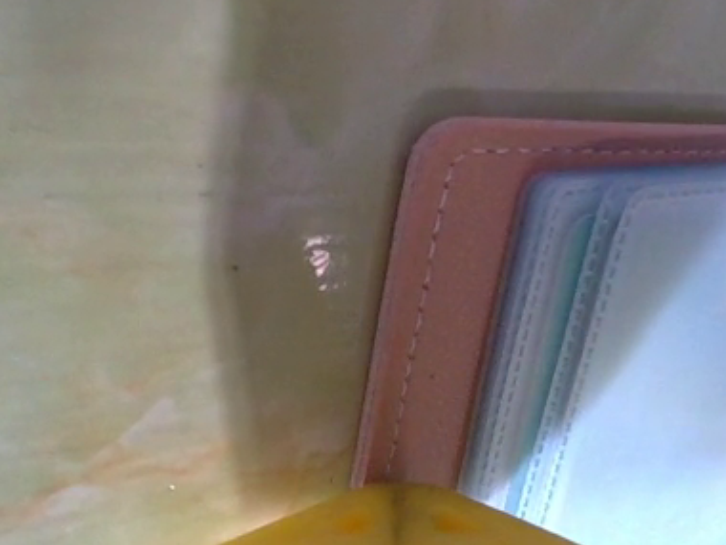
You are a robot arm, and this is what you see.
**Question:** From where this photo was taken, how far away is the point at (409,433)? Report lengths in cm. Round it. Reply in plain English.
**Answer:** The distance between the lens and the point at (409,433) is 9cm.

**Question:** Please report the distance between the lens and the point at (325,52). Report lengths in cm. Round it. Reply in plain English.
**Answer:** The z-distance from the camera to the point at (325,52) is 7cm.

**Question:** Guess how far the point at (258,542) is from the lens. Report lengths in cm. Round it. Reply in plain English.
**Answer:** The depth of the point at (258,542) is 8cm.

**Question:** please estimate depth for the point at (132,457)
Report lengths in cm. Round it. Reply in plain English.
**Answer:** From the lens, the point at (132,457) is about 8cm away.

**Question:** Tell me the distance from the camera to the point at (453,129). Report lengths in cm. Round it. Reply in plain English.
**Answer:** In this image, the depth of the point at (453,129) is roughly 8cm.

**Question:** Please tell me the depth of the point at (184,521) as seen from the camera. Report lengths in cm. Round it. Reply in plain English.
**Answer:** The point at (184,521) sits 8cm from the camera.

